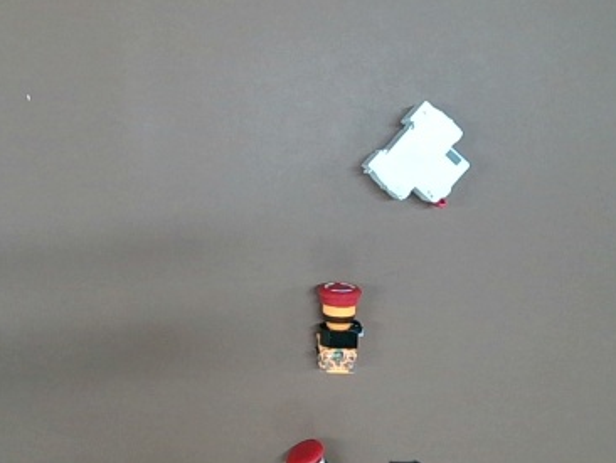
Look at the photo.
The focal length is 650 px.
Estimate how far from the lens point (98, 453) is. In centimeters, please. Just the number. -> 59.8
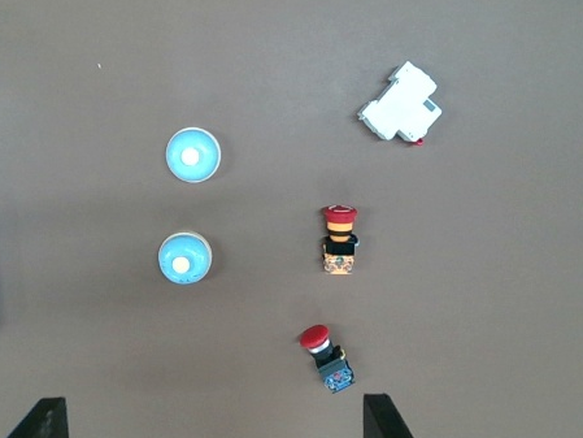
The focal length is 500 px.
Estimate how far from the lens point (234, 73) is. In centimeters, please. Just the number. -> 57.6
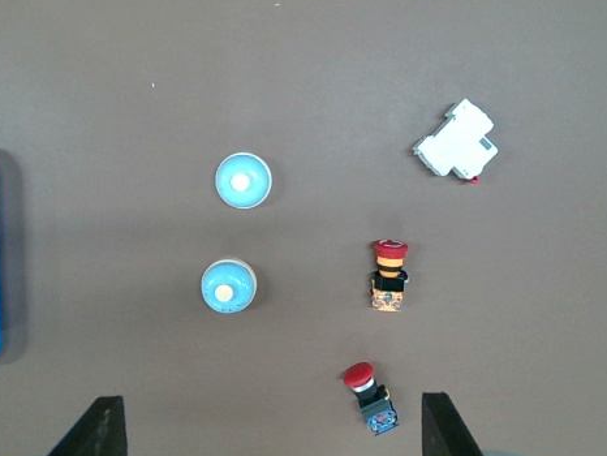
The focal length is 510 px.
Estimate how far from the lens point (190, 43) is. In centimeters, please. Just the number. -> 56.5
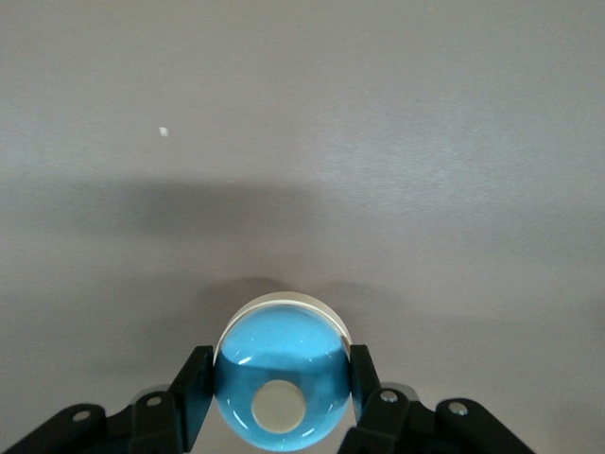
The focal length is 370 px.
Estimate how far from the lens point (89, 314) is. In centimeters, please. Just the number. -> 21.2
